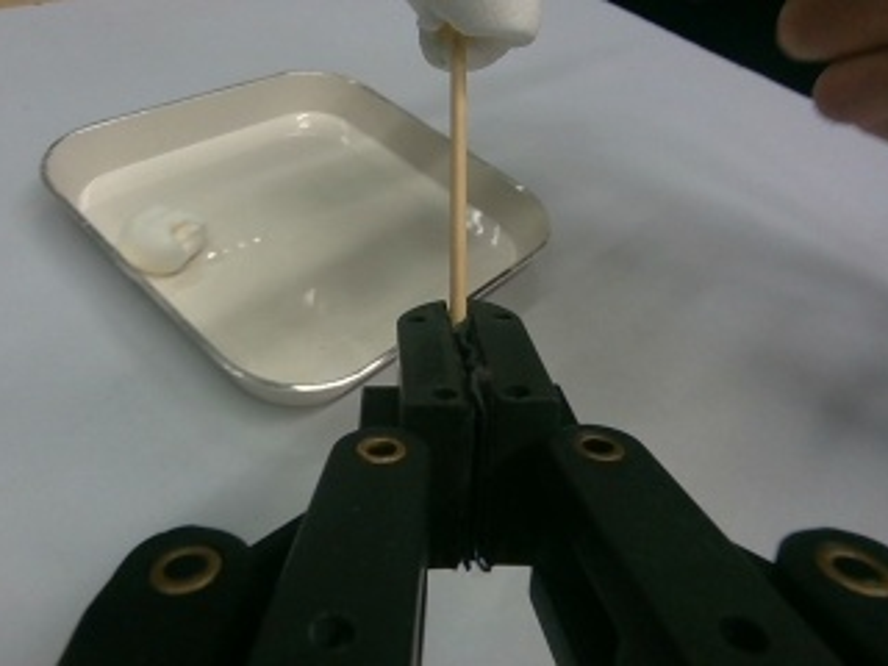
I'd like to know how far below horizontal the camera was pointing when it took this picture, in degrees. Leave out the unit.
46
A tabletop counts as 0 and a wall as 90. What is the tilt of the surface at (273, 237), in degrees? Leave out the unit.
1
